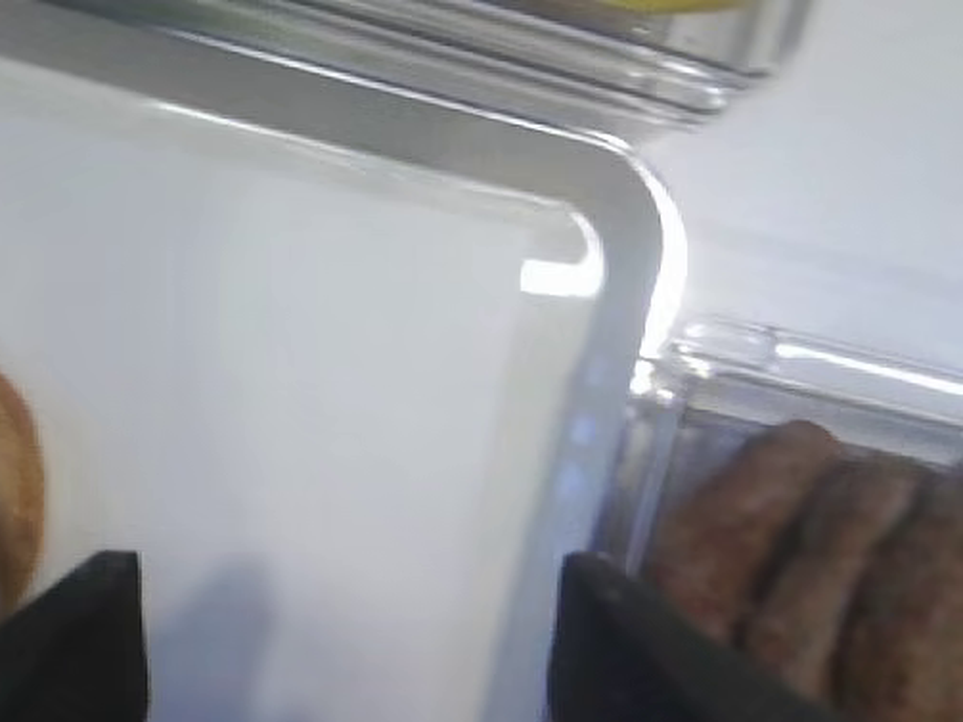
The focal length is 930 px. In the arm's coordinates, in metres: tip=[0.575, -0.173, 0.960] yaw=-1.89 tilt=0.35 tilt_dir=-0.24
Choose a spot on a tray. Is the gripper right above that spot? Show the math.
Tray: pixel (314, 326)
Spot straight below the gripper: (363, 512)
Error right in the image ≈ -0.013 m
Error up in the image ≈ 0.049 m
Image right, in the arm's axes = (cos(yaw), sin(yaw)) = (cos(-1.89), sin(-1.89)) = (-0.314, -0.949)
Image up, in the arm's axes = (-sin(yaw), cos(yaw)) = (0.949, -0.314)
Move = error right × image right + error up × image up = -0.013 × (-0.314, -0.949) + 0.049 × (0.949, -0.314) = (0.051, -0.003) m
Goal = tip + move = (0.575, -0.173) + (0.051, -0.003) = (0.626, -0.176) m
Distance to move = √(0.051² + (-0.003)²) = 0.051 m
Lined up (within 0.02 m)? 0.051 ≥ 0.02, so no
